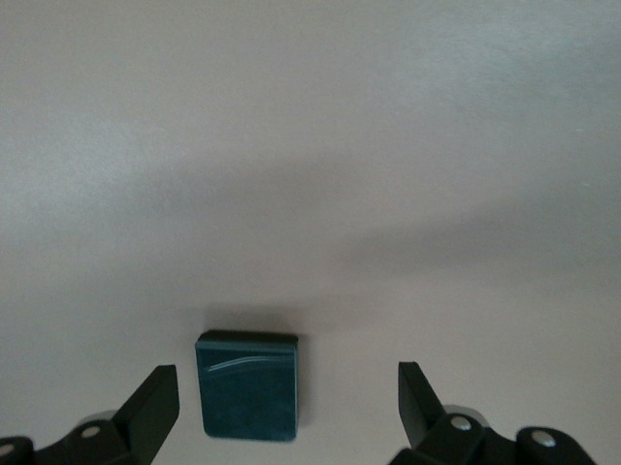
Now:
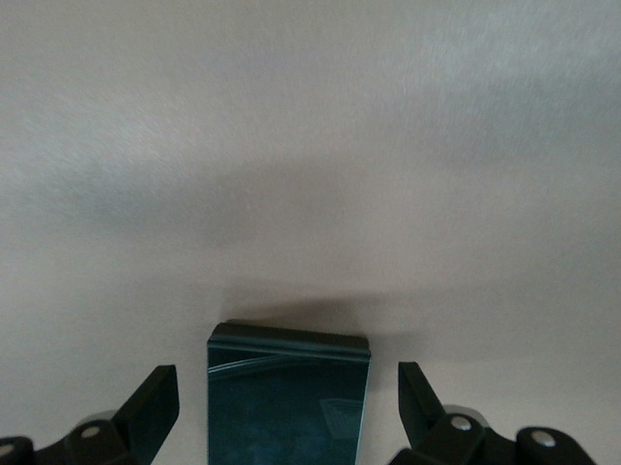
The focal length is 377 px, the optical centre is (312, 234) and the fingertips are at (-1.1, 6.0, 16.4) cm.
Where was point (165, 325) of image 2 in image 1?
[157, 329]
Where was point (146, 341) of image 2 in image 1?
[141, 344]
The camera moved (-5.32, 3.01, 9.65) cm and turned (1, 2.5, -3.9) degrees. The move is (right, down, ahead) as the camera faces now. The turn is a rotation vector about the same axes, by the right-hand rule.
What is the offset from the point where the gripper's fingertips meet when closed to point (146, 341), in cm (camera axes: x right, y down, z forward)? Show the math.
In image 1: (141, 344)
Lens distortion: too large to triangulate
Depth ≈ 17.7 cm
Right of the camera = (x − centre x) × depth ÷ focal length = (146 − 312) × 17.7 ÷ 377 = -7.8 cm
Down from the camera = (y − centre y) × depth ÷ focal length = (341 − 234) × 17.7 ÷ 377 = 5.0 cm
Offset = (right, down, depth) − fingertips = (-7.8, 5.0, 17.7) − (-1.1, 6.0, 16.4) = (-6.7, -1.0, 1.3) cm
Between the fingers? no
